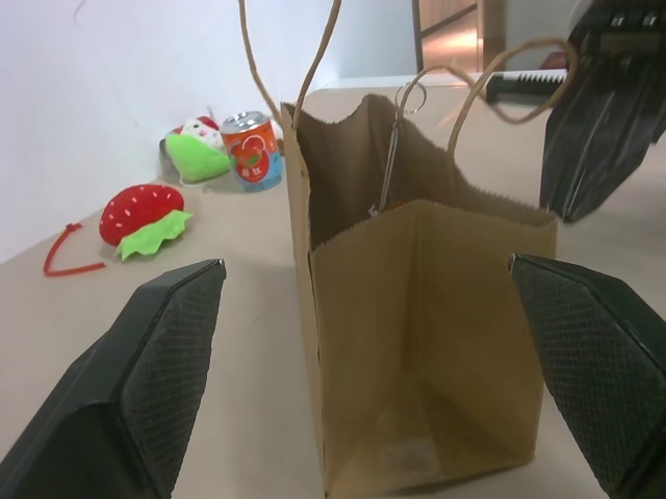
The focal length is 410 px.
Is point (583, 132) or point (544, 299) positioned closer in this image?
point (544, 299)

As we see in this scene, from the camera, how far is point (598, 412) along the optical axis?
70 mm

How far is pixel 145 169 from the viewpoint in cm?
64.2

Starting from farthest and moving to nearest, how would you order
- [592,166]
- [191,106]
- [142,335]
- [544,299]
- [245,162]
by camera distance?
[191,106]
[245,162]
[592,166]
[544,299]
[142,335]

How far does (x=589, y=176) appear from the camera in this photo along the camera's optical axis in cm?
13.1

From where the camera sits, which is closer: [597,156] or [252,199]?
[597,156]

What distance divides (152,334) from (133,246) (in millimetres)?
424

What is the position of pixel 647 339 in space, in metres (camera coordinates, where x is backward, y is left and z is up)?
(-0.062, -0.047, -0.014)

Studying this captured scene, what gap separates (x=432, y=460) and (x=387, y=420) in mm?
29

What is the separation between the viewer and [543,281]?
88 millimetres

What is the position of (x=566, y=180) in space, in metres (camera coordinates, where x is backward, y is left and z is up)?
(-0.134, -0.075, 0.022)

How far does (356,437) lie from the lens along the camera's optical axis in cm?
21.2

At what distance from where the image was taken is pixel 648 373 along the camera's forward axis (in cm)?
6.1

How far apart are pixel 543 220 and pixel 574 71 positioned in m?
0.072

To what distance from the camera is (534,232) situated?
12.1cm

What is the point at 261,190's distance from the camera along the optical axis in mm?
539

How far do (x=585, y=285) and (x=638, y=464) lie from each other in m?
0.029

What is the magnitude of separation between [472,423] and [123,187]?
1.938 feet

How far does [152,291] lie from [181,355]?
0.013m

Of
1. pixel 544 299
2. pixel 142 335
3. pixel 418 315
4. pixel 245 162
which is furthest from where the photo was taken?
pixel 245 162

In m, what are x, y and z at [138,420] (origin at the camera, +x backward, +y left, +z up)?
(-0.060, 0.028, -0.025)

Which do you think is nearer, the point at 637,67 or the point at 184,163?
the point at 637,67

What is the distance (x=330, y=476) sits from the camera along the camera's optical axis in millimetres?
202
